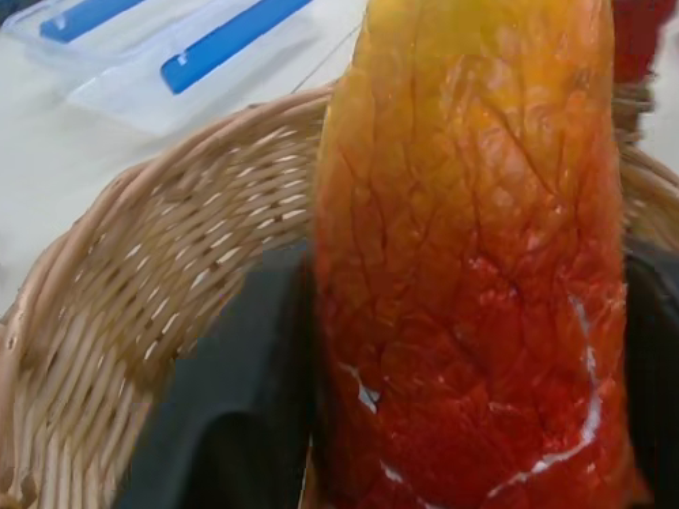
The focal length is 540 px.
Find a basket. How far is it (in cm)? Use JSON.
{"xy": [125, 291], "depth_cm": 18.7}
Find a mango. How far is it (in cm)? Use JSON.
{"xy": [467, 226], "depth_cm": 6.3}
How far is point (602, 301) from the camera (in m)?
0.064
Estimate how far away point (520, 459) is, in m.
0.064
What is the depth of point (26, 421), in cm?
13.9
